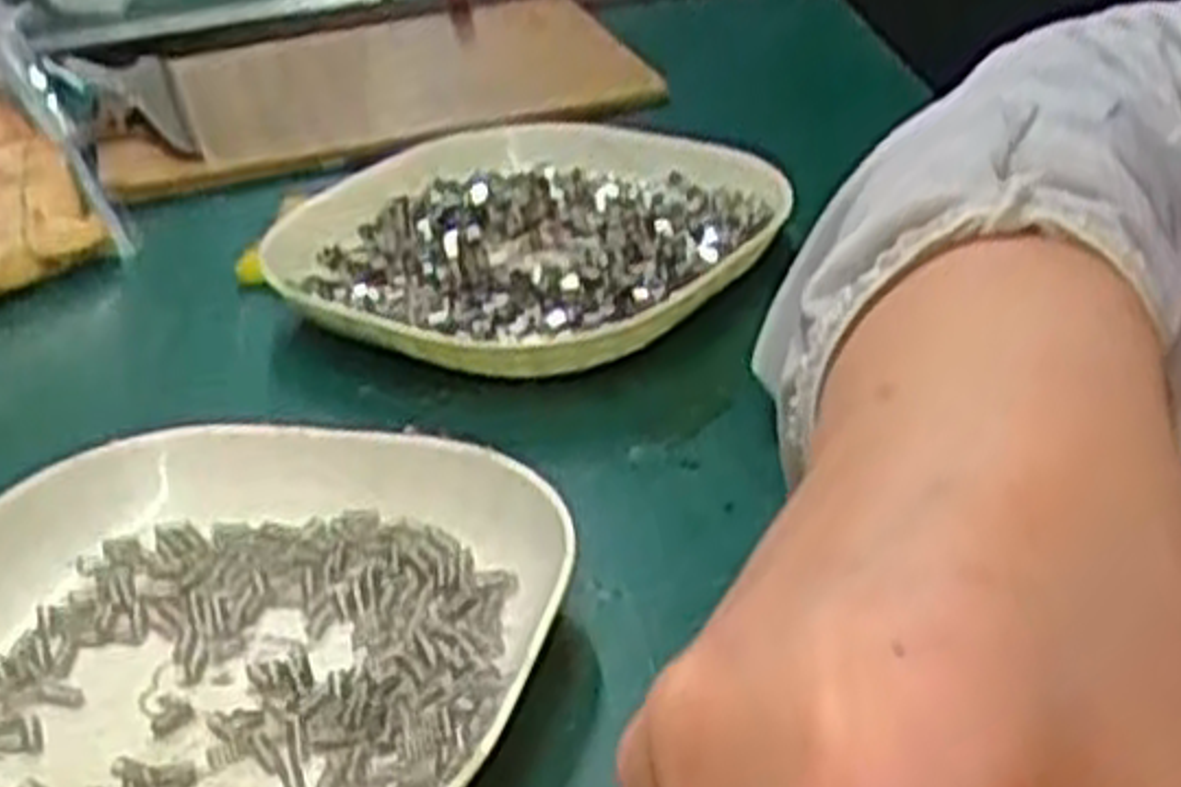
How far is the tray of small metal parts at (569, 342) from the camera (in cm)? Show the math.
Endpoints: (258, 248), (768, 248)
Physical size ≈ 15.6 cm
Size in pixels = 768 − 258 = 510 px
Focal length ≈ 1590 px
Depth = focal length × physical size / size in pixels = 1590 × 15.6 / 510 = 48.6 cm
